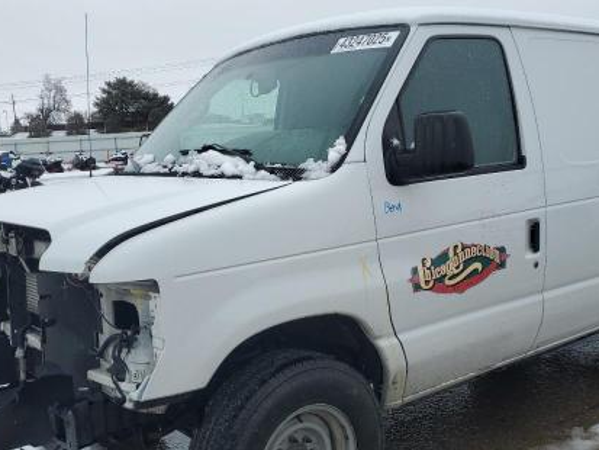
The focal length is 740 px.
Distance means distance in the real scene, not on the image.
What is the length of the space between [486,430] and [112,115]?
150 ft

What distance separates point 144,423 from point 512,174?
6.83ft

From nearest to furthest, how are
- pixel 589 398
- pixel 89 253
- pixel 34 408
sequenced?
1. pixel 89 253
2. pixel 34 408
3. pixel 589 398

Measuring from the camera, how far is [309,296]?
9.63ft

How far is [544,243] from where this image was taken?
377 centimetres

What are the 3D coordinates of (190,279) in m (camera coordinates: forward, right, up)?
(2.66, -0.38, -0.19)

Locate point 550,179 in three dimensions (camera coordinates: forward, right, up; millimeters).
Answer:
(3812, 1308, 240)

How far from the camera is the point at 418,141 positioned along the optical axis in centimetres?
307

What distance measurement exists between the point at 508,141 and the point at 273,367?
1.72m

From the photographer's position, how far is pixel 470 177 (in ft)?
11.3

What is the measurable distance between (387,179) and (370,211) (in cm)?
16

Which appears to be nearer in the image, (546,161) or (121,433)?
(121,433)

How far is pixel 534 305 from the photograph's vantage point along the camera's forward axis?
3.79 meters

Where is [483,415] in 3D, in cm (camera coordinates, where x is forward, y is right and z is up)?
(462, 117, -122)

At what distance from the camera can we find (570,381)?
16.9ft

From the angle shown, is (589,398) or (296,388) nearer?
(296,388)

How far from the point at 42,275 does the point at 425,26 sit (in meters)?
2.00

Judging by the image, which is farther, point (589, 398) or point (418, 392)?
point (589, 398)

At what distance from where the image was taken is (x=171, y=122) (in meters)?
4.37

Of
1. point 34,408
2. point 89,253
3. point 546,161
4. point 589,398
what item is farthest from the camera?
point 589,398

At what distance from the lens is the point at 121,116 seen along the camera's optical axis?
150 feet

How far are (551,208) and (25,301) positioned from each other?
262 cm

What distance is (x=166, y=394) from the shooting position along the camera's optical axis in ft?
8.61
